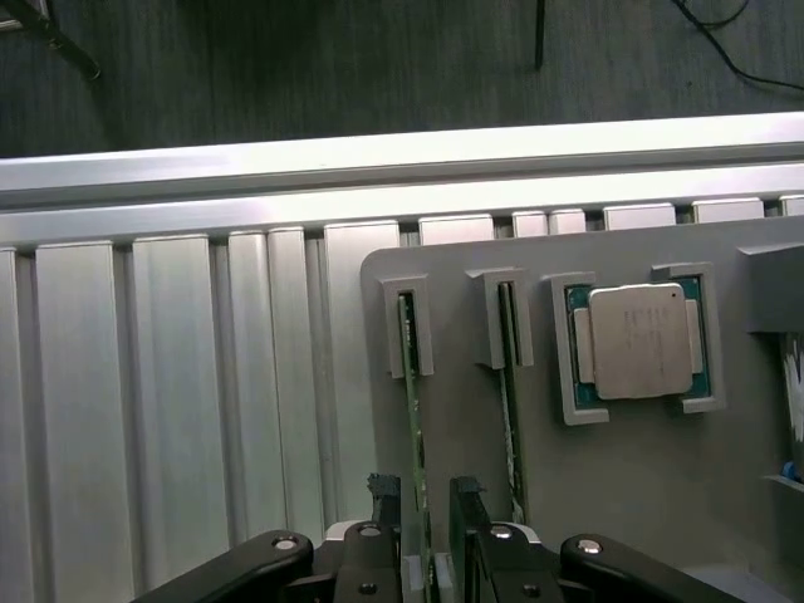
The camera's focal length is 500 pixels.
Imagine looking back at the camera from the far side of the scene. Would the ram be on your right or left compared to the square silver processor?
right
To hide the part of the grey holder at (653, 504), which half of the photo should you cover, the right or left?
right
If the image is rotated 180 degrees, which side of the ram does the square silver processor end up on: right or left?
left
